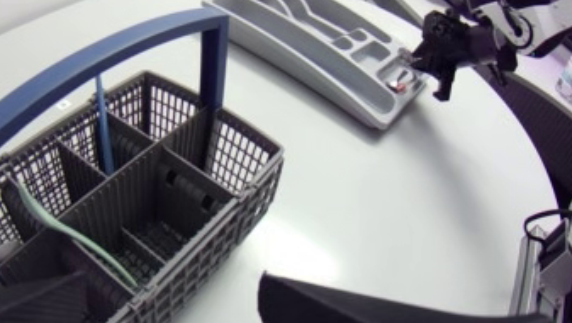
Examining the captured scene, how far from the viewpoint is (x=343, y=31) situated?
0.72 m

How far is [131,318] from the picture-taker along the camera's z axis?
0.19 m

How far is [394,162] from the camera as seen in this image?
0.52 meters

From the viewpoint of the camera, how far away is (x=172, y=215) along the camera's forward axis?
1.022ft

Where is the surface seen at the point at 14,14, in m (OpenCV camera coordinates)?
(-0.467, -0.283, 0.532)

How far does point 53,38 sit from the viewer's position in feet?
1.73

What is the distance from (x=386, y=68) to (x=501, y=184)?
278 mm

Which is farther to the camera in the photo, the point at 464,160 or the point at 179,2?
the point at 179,2

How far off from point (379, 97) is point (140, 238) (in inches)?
16.79

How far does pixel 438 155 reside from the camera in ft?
1.86

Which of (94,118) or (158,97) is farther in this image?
(158,97)

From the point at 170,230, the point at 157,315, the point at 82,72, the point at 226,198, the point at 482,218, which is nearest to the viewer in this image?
the point at 82,72

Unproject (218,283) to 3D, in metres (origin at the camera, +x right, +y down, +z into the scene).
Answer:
(-0.058, 0.109, 0.331)

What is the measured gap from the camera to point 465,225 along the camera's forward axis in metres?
0.48

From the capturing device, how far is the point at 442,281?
0.41m

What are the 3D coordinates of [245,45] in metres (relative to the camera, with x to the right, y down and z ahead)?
(-0.059, -0.189, 0.605)

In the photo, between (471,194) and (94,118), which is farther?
(471,194)

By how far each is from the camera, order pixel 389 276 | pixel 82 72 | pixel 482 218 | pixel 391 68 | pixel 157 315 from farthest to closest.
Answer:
1. pixel 391 68
2. pixel 482 218
3. pixel 389 276
4. pixel 157 315
5. pixel 82 72

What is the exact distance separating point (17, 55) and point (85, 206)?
1.410 feet

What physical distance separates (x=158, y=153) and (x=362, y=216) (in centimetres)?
25.3

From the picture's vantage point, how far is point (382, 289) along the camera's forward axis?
0.38 metres

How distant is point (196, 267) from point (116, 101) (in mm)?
164

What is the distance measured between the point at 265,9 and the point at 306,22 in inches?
5.07
